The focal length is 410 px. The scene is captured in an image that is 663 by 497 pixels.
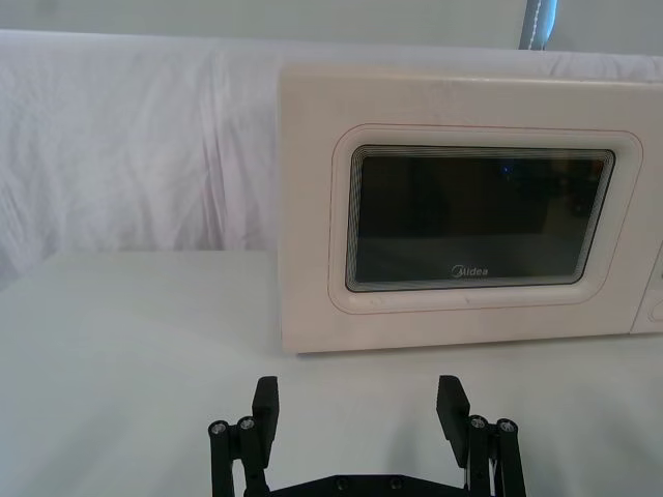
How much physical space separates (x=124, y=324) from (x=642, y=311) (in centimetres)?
53.6

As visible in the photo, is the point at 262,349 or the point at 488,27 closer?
the point at 262,349

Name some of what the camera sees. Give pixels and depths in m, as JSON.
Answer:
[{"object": "white cloth backdrop", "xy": [135, 144], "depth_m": 0.635}]

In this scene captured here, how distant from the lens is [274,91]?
0.631m

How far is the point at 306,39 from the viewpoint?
832mm

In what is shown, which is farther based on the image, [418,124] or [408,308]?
[408,308]

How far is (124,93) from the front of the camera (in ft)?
1.999

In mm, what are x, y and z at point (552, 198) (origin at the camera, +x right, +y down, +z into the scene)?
(189, -44, 354)

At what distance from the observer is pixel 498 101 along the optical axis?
306 millimetres

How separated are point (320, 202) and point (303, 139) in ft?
0.162

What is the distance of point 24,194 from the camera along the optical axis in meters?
0.640

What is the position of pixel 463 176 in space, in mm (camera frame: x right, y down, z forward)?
(104, -59, 332)

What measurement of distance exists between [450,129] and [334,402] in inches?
9.27

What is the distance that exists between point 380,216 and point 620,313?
272 mm

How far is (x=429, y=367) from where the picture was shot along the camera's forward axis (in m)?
0.380

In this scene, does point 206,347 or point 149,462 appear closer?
point 149,462

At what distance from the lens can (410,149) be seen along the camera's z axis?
1.027ft

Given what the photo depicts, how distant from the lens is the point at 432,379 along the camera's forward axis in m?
0.365
